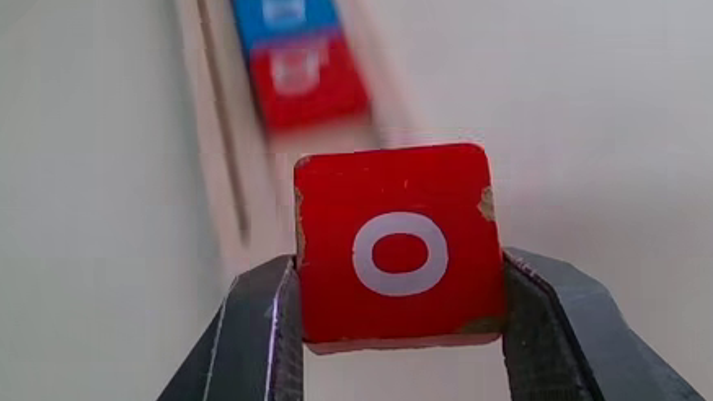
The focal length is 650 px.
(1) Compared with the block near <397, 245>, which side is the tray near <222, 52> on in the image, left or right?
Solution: left
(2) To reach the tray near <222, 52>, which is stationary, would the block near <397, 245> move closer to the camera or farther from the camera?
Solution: farther
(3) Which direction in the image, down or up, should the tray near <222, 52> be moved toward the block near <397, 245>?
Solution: down
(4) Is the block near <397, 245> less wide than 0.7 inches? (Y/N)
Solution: N.
